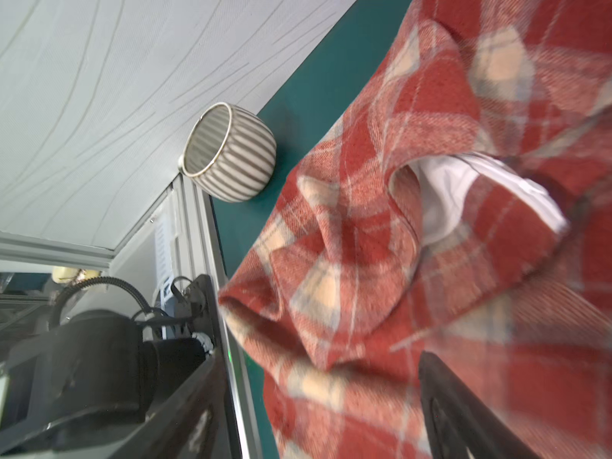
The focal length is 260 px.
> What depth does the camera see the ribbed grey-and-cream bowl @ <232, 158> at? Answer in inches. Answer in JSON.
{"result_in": 10.8}
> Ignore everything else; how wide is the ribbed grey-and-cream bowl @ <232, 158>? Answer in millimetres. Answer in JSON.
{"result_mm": 115}
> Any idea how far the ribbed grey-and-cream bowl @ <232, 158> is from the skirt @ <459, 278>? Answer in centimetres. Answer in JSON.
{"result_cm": 23.1}
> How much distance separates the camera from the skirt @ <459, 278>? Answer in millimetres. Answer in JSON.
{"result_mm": 156}
